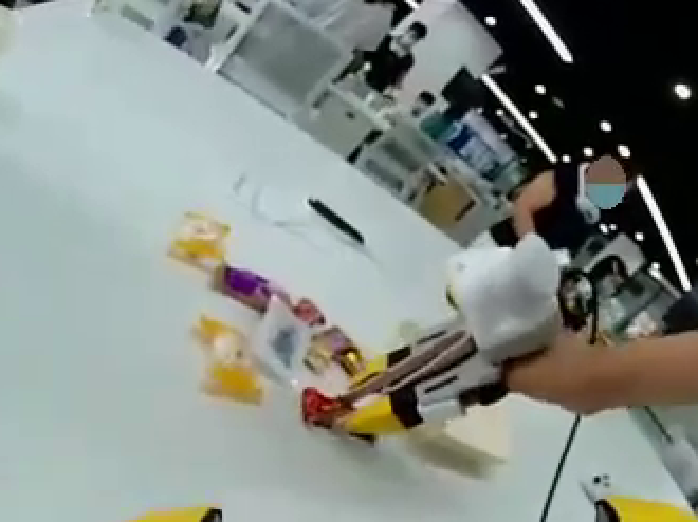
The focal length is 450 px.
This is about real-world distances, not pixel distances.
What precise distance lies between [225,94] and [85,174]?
0.61 metres

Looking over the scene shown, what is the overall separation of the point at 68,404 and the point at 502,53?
6.14 meters

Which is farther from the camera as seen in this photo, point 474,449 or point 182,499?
point 474,449

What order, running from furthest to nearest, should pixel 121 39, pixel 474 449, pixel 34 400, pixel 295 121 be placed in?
pixel 295 121
pixel 121 39
pixel 474 449
pixel 34 400

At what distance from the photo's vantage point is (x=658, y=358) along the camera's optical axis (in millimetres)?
273

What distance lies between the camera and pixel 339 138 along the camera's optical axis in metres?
3.01

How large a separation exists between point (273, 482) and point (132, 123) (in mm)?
480

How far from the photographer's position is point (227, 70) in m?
1.70

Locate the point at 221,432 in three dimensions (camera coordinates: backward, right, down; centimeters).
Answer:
(-28.7, -9.1, 11.6)

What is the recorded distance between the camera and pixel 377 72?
3.94 metres

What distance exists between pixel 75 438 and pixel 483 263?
28.2 cm

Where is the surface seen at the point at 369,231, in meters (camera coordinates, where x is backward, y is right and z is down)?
(-0.890, 0.039, -0.059)

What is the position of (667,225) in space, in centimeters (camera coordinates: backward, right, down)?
(-441.7, 380.2, -51.9)

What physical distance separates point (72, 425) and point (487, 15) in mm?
6124

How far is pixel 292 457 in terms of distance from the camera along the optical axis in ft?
1.02

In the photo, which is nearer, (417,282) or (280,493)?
(280,493)

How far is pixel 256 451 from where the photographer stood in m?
0.29

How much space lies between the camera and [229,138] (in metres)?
0.74

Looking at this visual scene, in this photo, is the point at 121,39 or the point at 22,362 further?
the point at 121,39

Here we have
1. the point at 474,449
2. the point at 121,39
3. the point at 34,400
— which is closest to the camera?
the point at 34,400

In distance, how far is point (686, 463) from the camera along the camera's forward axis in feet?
11.83

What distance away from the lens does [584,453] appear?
78.5 centimetres

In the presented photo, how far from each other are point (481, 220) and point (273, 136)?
4.21 m
